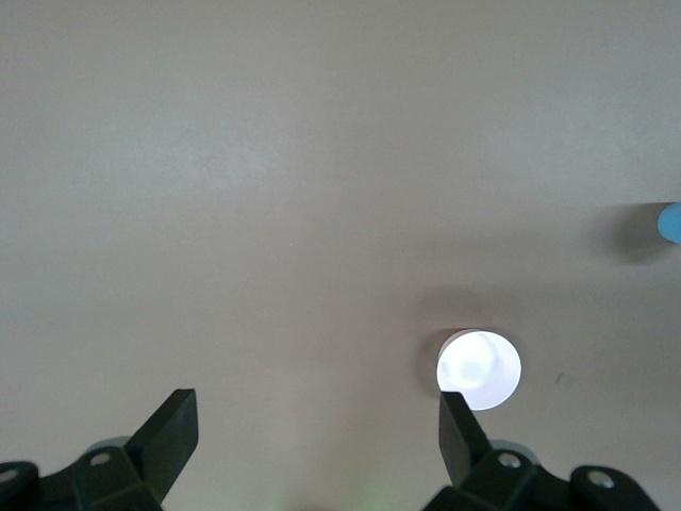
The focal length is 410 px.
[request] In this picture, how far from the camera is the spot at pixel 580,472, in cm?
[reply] Roughly 9.9 centimeters
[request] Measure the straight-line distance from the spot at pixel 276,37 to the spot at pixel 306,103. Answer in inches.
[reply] Roughly 3.7 inches
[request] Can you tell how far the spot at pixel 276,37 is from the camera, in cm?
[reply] Roughly 54.8 centimeters
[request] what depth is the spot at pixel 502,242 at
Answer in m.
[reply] Roughly 0.582 meters
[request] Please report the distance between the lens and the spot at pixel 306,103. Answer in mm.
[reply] Roughly 560 millimeters
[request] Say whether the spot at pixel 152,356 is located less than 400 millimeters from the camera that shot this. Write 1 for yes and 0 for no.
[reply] 0
